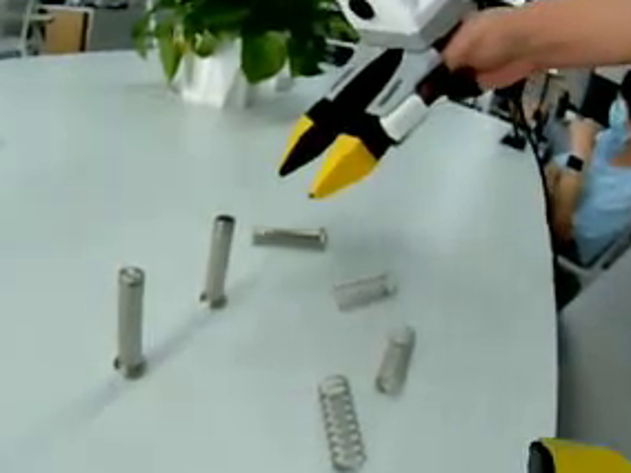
viewer distance to the point at (552,469) - 90 mm.
viewer distance to the point at (434,194) - 599 mm.
viewer distance to the point at (478,285) - 398 mm.
the point at (403,125) z distance from camera - 287 mm.
depth at the point at (312,329) - 285 mm.
the point at (298,334) range from camera - 278 mm.
